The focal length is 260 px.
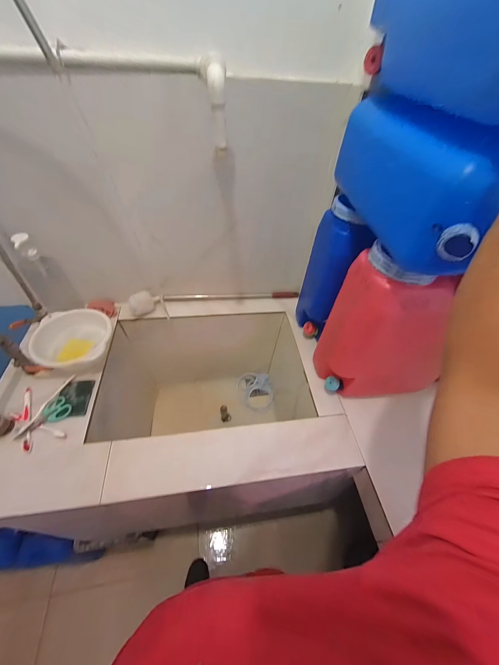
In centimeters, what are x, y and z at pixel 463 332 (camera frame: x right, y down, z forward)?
(20.9, 0.0, 25.2)

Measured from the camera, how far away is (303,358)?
0.808 metres

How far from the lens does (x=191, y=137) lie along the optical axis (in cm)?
64.6

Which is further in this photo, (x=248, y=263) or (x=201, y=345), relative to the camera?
(x=201, y=345)

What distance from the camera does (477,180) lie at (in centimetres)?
29.7

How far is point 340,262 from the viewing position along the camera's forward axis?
2.021 feet

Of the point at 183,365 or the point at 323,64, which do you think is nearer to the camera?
the point at 323,64

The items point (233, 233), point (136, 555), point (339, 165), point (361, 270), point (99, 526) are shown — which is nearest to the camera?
point (361, 270)

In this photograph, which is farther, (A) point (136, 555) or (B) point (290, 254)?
(A) point (136, 555)

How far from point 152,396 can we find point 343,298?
0.832 m

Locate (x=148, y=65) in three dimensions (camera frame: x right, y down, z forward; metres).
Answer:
(-0.210, -0.552, 0.535)

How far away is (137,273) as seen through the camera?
837mm

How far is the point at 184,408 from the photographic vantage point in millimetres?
1098

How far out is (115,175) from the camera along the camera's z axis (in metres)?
0.678

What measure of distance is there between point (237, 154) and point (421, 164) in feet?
1.478

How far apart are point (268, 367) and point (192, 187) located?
29.54 inches

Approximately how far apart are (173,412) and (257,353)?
0.432m

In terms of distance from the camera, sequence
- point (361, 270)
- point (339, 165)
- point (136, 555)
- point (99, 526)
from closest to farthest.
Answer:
point (361, 270)
point (339, 165)
point (99, 526)
point (136, 555)

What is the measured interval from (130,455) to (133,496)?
86 mm

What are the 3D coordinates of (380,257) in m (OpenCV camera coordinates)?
(0.229, -0.130, 0.451)

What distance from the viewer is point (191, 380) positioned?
3.620ft

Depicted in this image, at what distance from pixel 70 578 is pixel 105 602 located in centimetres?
17.8

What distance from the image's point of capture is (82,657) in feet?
3.246
